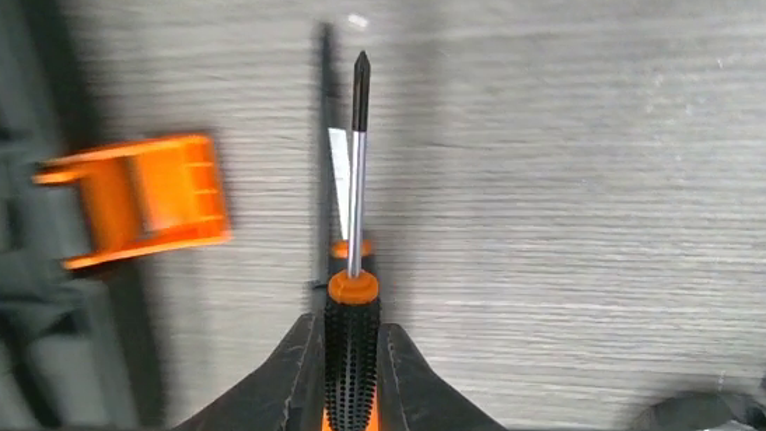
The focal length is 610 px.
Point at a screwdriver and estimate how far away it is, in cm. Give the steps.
Location: (353, 288)
Edges: (325, 304), (378, 305)
Apparent size = sqrt((378 - 325)^2 + (305 - 304)^2) = 53 px
Physical size: about 1.2 cm
Distance = focal length * physical size / apparent size = 610 * 1.2 / 53 = 13.8 cm
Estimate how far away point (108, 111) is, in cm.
20.4
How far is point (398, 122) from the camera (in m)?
0.18
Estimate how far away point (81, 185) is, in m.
0.18
